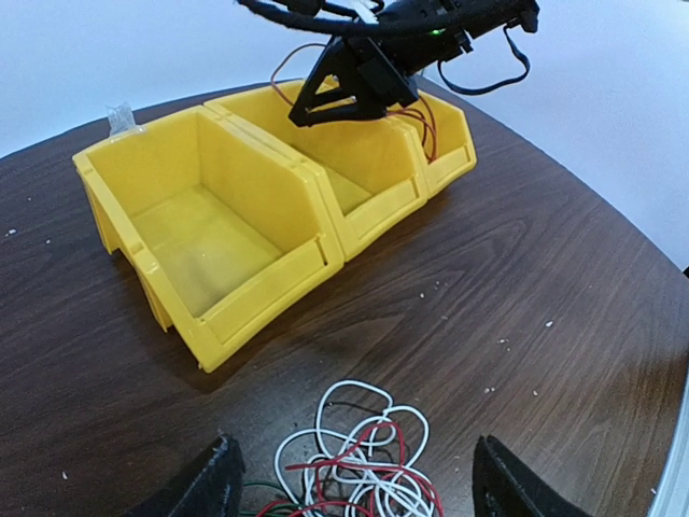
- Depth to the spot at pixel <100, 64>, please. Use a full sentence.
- The spot at pixel <100, 64> is at a depth of 0.345 m.
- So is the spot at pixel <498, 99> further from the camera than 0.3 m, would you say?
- Yes
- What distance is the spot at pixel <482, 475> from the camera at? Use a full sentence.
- Looking through the camera, the spot at pixel <482, 475> is about 0.084 m away.
